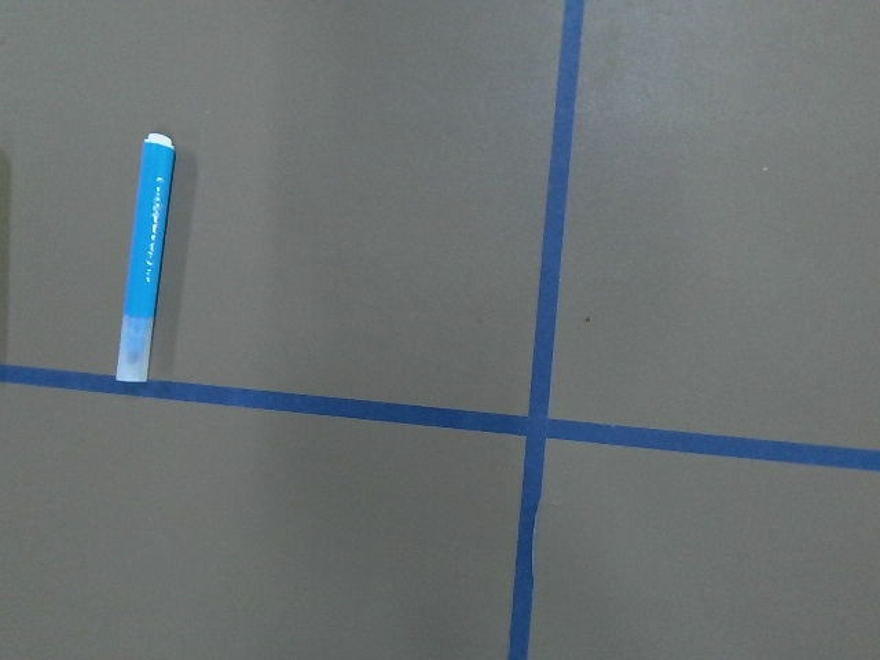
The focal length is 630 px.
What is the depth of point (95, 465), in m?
0.35
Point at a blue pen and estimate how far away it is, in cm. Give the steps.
Position in the image: (157, 157)
Opposite edges: (130, 381), (160, 134)
Apparent size = √((160 - 130)² + (381 - 134)²) = 249 px
Physical size ≈ 13.4 cm
Depth = focal length × physical size / apparent size = 630 × 13.4 / 249 = 33.9 cm
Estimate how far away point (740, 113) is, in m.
0.32
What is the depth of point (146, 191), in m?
0.34
